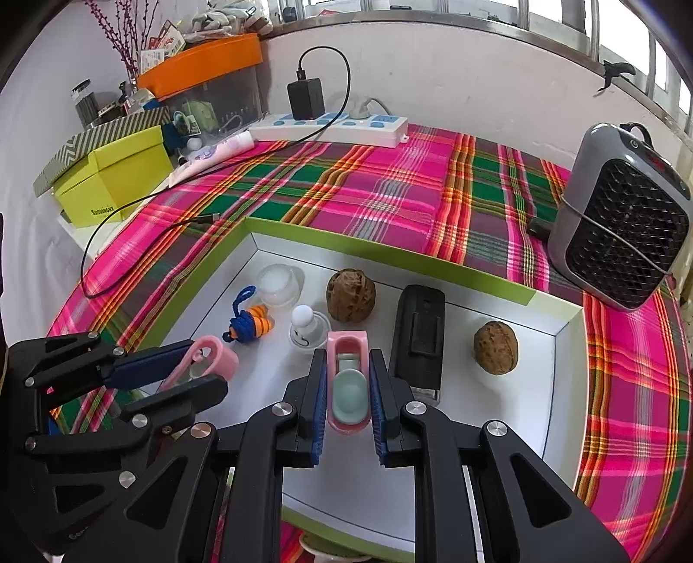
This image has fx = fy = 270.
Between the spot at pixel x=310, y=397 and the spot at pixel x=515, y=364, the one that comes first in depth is the spot at pixel x=310, y=397.
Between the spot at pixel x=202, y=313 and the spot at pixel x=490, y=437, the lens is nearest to the spot at pixel x=490, y=437.
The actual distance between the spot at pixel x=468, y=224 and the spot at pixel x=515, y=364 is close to 134 mm.
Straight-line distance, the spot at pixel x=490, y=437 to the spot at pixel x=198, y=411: 118 mm.
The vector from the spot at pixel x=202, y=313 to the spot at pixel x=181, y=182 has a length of 273 mm.
